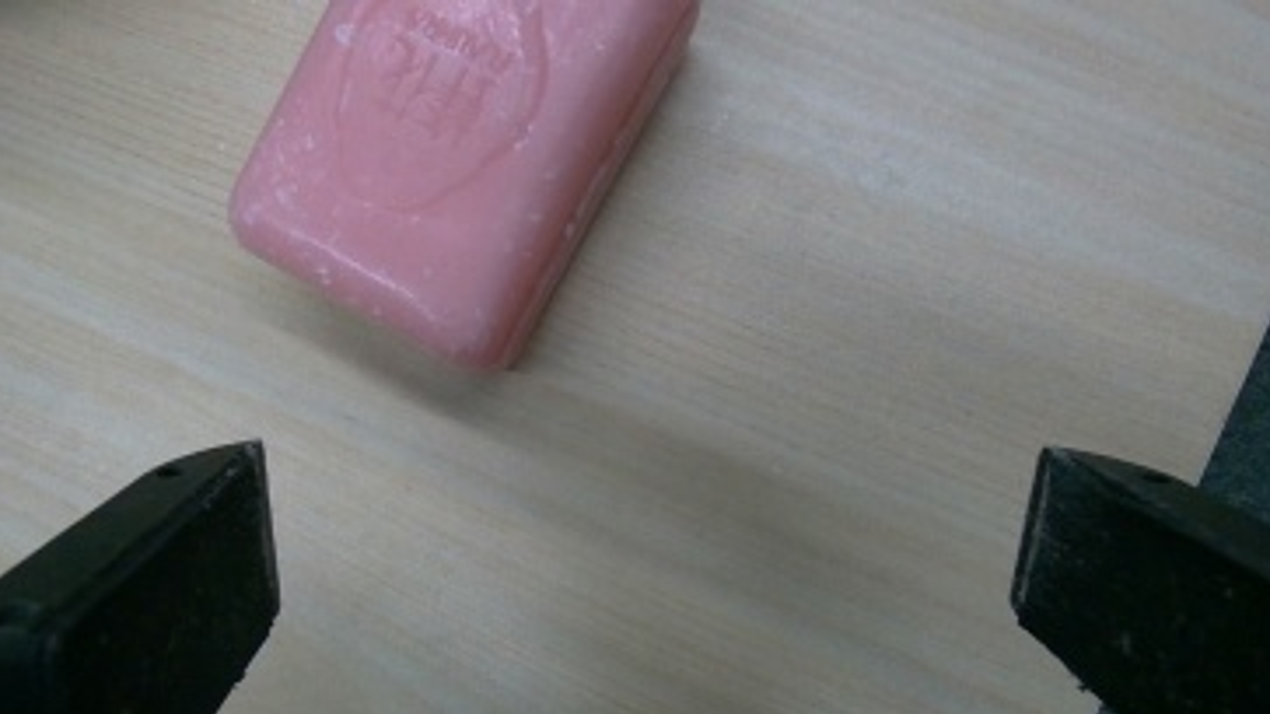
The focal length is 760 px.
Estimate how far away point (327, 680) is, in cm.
15.1
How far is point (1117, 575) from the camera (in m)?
0.075
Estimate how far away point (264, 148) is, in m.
0.124
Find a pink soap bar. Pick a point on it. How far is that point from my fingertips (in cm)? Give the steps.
Where the fingertips would meet: pixel (632, 463), depth ~ 11.2 cm
Pink soap bar: pixel (463, 110), depth ~ 11.9 cm
Forward = object depth - fingertip depth = 11.9 - 11.2 = 0.7 cm
Right of the fingertips ~ -2.6 cm
Down from the fingertips ~ -5.5 cm
Total distance = sqrt(forward**2 + right**2 + down**2) = sqrt(0.7**2 + (-2.6)**2 + (-5.5)**2) = 6.1 cm
